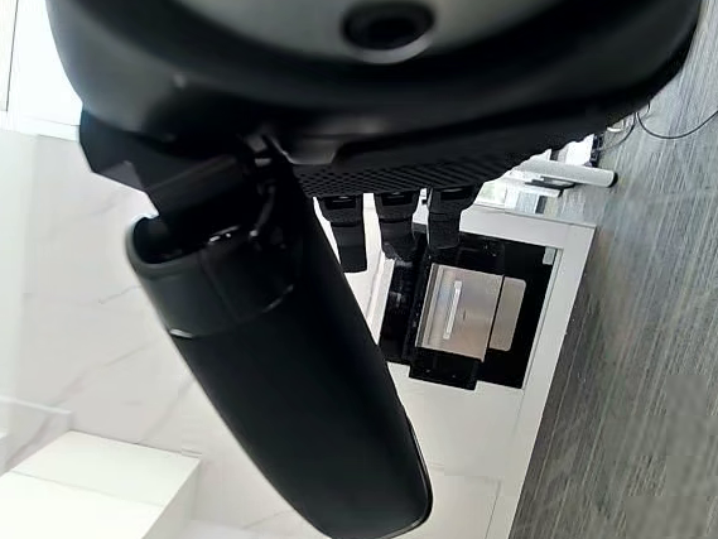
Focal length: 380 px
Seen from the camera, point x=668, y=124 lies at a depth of 123.1 cm.
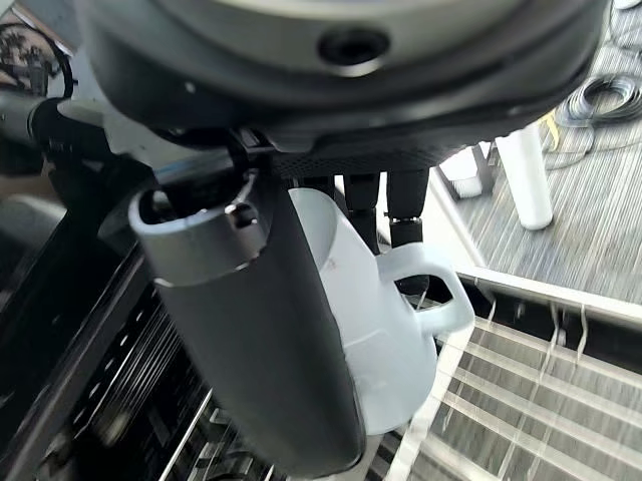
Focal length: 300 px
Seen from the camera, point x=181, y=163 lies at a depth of 6.3 cm.
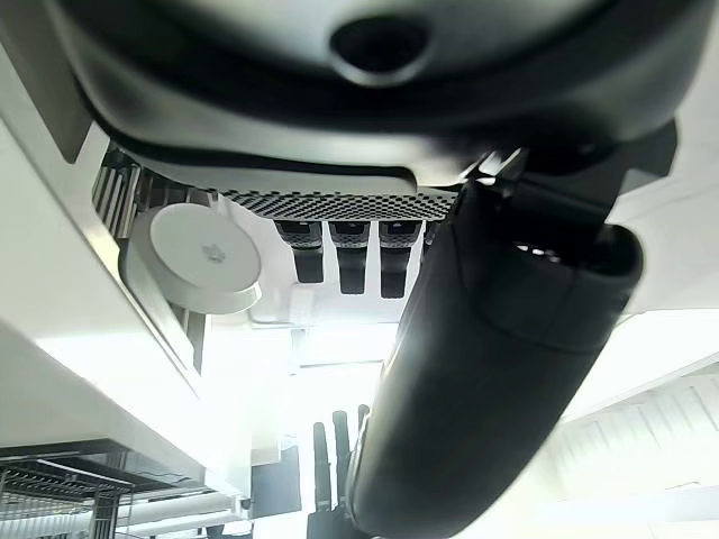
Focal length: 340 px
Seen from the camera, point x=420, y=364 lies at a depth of 8.0 cm.
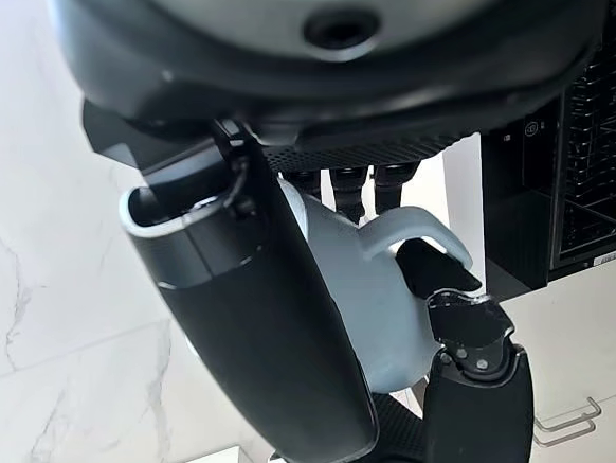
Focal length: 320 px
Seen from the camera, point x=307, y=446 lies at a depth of 8.9 cm.
